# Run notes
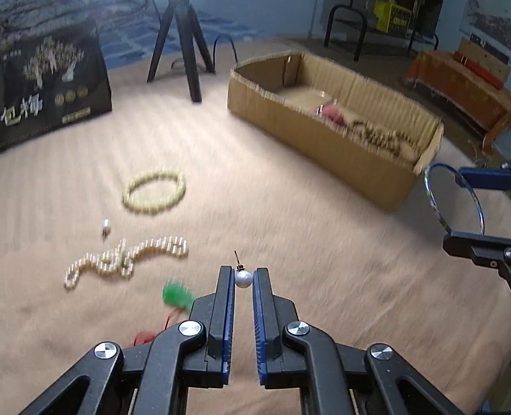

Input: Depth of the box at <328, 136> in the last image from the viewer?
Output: 25.6cm
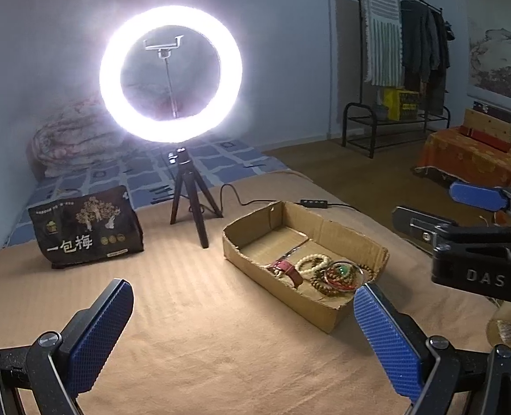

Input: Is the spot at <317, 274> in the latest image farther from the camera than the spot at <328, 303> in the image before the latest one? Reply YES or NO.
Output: YES
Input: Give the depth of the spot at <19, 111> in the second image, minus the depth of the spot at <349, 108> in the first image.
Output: 40.6cm
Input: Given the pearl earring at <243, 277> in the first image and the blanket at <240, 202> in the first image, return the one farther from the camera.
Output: The blanket
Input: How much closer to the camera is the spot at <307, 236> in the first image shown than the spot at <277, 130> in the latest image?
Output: 182.2cm
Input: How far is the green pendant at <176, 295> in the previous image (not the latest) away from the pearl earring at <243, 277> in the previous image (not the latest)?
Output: 9.1cm
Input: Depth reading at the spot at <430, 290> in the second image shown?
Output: 39.8cm
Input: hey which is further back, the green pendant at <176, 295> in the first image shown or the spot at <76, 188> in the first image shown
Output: The spot at <76, 188> in the first image shown
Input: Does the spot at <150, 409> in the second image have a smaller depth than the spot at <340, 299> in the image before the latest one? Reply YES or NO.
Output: NO
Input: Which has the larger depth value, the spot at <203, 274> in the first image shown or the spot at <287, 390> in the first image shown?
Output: The spot at <203, 274> in the first image shown
